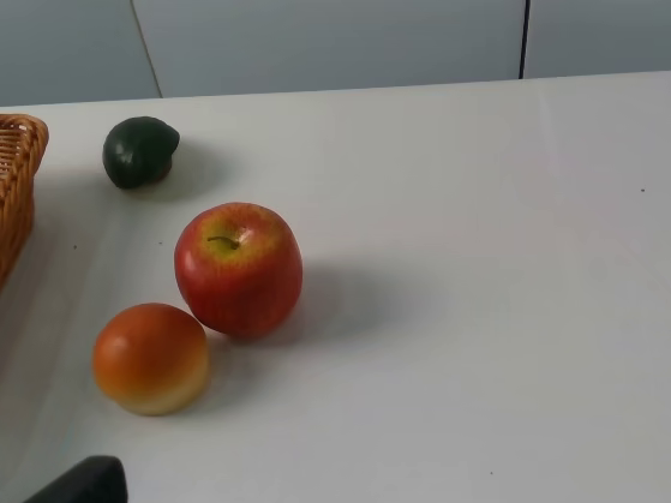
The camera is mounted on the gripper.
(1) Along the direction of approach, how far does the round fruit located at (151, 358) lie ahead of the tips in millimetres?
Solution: Still 274 mm.
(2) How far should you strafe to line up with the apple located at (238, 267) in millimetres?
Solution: About 82 mm left, I think.
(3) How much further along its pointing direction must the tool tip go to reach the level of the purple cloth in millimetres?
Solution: There isn't a purple cloth in this view.
